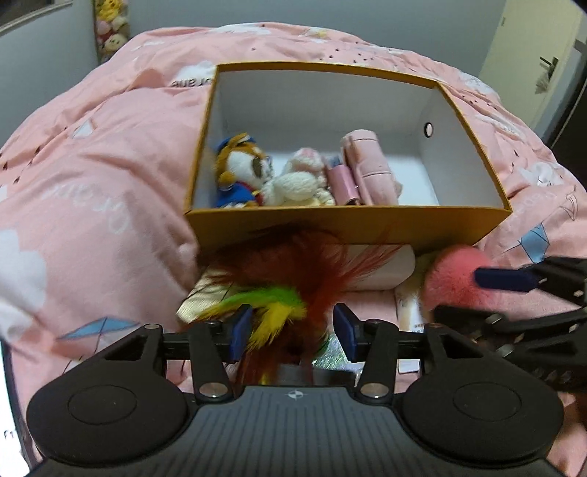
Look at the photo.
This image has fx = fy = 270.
Question: quick q: the bed at (92, 191) under 9 cm from the cam? Write 1 for yes and 0 for no.
Answer: 0

Question: I'm wondering how far the bed at (92, 191) is from the box at (349, 224).
Answer: 20.3 cm

Question: Checking: how far is the box at (349, 224) from my camera right now?
Answer: 21.4 cm

Question: How far is the feather toy at (294, 290) from where the picture was taken?
Answer: 18.6 cm

Question: Which one's further back, point (177, 141) or point (484, 277)?
Answer: point (177, 141)

Question: In this image, which is closer: point (108, 264) or point (254, 15)?
Answer: point (108, 264)

